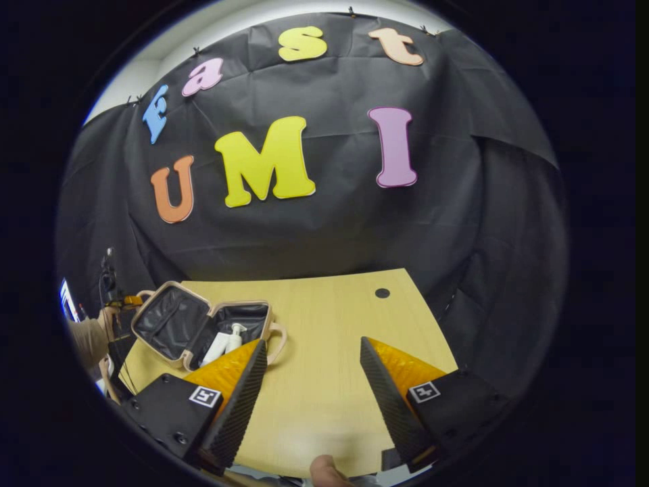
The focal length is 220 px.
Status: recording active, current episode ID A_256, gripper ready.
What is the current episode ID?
A_256

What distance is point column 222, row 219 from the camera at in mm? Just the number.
768

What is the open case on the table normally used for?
Carrying and storing belongings

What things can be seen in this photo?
There is a wooden table with an open case holding white items, a two-jawed gripper, a black curtain with colorful letters, and part of a person's hand.

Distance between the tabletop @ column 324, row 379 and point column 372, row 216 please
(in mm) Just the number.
602

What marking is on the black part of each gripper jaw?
A square black-and-white marker

